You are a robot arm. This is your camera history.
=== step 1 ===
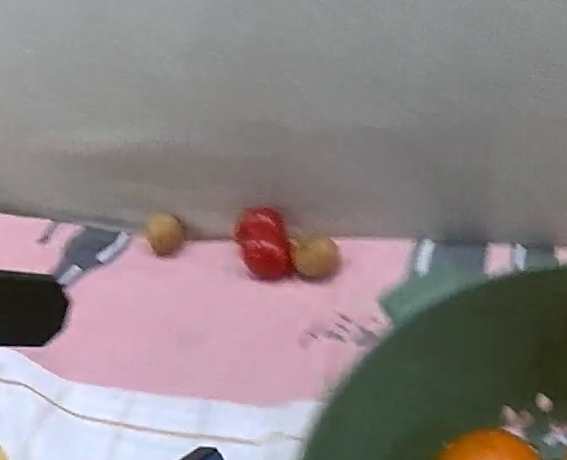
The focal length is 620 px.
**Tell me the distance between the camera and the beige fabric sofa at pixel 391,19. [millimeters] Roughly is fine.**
336 mm

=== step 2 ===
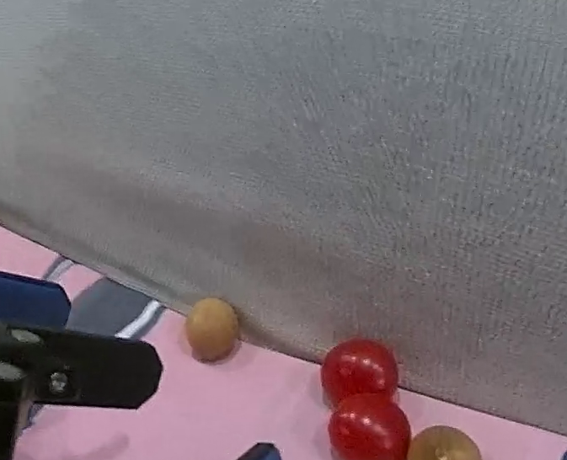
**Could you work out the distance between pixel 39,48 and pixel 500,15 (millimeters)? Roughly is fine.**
237 mm

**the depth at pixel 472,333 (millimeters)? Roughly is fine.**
229 mm

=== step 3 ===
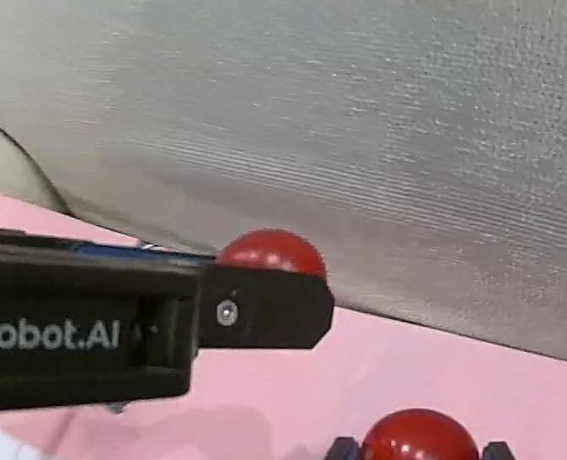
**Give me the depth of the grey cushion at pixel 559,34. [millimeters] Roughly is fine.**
199 mm

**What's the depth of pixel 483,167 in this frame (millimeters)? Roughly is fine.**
238 mm

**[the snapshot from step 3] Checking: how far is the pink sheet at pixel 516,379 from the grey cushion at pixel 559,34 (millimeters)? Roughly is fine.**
142 mm

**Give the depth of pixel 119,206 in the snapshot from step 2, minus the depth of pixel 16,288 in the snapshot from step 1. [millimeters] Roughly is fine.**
164 mm

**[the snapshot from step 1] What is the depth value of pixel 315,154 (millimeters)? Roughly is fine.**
385 mm

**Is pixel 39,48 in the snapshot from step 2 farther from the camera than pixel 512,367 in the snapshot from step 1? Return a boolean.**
true

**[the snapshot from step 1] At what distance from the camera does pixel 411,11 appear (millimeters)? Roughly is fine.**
331 mm

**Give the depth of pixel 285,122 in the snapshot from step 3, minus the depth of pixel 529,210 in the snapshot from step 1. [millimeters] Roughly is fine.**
-57 mm

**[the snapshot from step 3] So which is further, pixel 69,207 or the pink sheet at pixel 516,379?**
pixel 69,207

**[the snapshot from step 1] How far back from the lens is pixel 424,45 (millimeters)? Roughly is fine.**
334 mm

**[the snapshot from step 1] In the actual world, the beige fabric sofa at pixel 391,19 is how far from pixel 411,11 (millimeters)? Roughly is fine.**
12 mm

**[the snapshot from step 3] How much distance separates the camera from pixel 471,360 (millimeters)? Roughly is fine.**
267 mm

